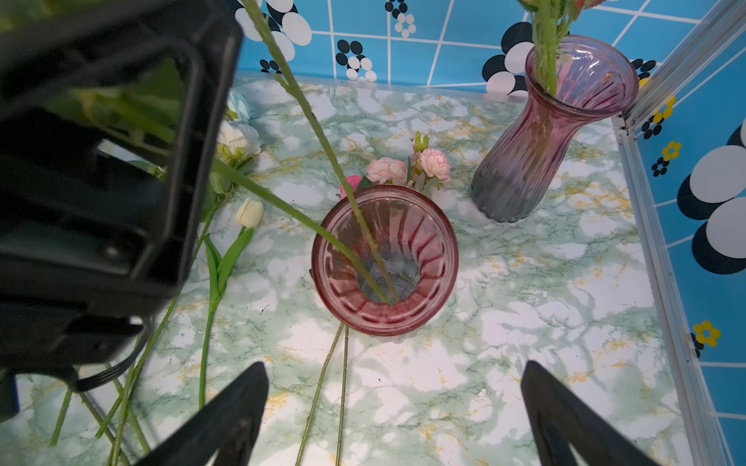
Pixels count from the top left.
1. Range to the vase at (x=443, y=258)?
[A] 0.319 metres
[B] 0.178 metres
[B] 0.178 metres
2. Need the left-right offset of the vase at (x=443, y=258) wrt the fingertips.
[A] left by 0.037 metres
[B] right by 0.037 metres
[B] right by 0.037 metres
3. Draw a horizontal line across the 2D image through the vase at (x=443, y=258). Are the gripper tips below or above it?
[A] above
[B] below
[B] below
